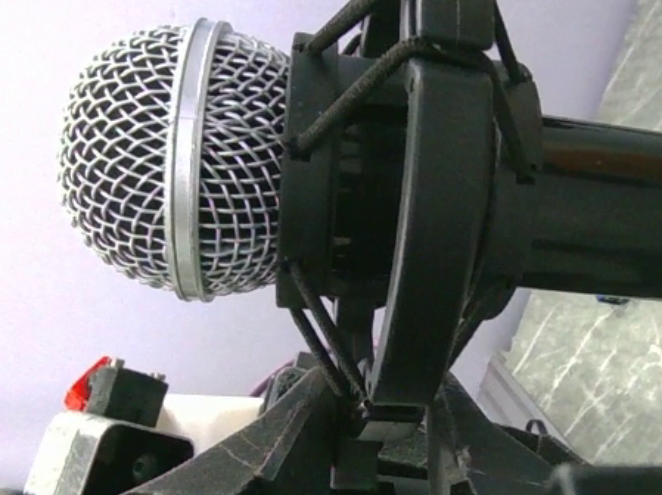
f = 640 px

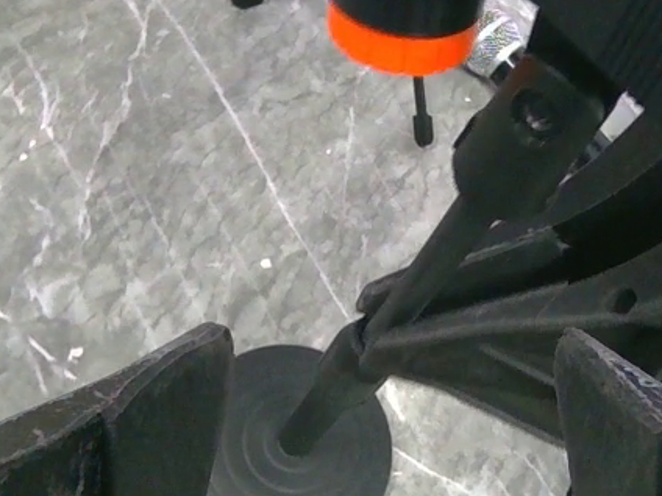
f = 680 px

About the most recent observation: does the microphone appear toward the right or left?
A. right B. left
A. right

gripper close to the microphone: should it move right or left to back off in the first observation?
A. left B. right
B. right

